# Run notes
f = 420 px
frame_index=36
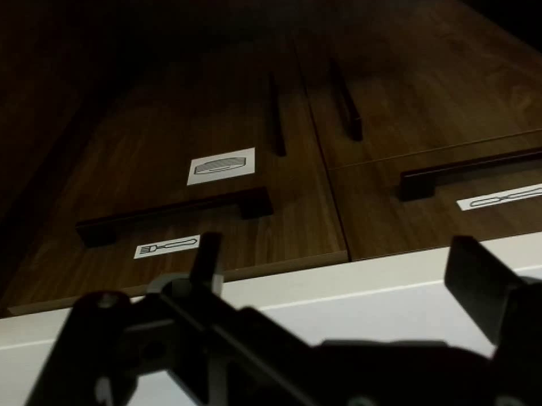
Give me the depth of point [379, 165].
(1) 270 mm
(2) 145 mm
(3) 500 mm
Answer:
3
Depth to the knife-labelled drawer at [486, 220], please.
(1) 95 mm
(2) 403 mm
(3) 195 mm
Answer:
2
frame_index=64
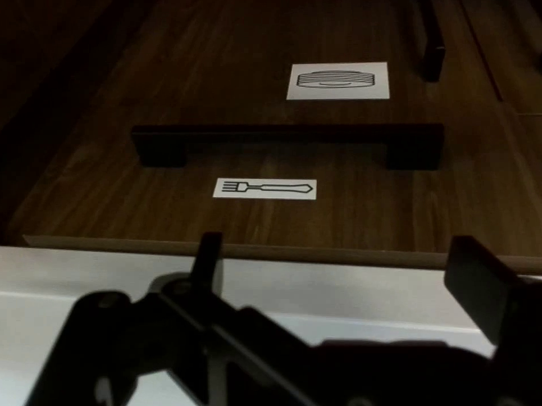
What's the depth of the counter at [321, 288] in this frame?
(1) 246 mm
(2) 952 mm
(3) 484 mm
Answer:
1
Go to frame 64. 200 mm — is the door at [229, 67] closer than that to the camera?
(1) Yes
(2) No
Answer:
2
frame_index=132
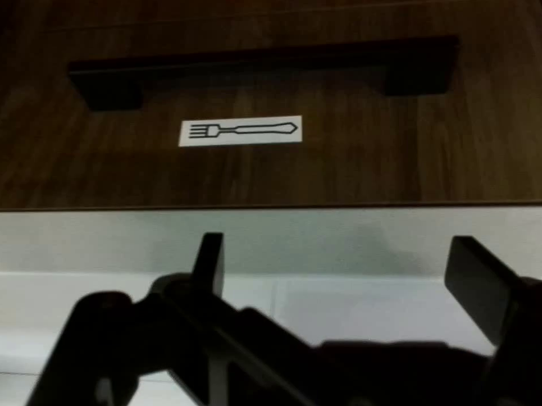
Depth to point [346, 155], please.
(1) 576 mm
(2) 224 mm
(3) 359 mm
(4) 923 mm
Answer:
2
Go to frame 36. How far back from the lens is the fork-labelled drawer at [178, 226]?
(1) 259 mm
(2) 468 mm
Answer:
2
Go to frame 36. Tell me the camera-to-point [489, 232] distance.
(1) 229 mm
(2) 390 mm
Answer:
2
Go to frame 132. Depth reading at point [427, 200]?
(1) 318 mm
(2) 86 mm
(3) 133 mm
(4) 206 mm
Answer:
4
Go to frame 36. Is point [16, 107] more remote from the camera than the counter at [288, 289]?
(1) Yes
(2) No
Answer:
1
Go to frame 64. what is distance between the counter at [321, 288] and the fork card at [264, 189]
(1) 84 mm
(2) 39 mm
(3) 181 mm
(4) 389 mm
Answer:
1
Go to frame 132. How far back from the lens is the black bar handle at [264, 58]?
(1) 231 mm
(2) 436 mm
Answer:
1
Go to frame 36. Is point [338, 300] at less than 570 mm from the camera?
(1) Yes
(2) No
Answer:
1
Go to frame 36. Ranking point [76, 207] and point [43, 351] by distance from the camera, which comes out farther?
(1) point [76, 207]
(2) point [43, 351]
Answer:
1
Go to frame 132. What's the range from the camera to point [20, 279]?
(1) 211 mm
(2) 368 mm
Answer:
1
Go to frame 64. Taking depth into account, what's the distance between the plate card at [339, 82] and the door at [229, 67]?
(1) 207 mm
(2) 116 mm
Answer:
2
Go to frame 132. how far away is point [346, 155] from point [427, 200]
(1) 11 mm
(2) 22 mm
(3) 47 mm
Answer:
3
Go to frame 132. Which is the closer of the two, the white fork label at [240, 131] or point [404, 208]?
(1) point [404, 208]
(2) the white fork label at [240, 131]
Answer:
1
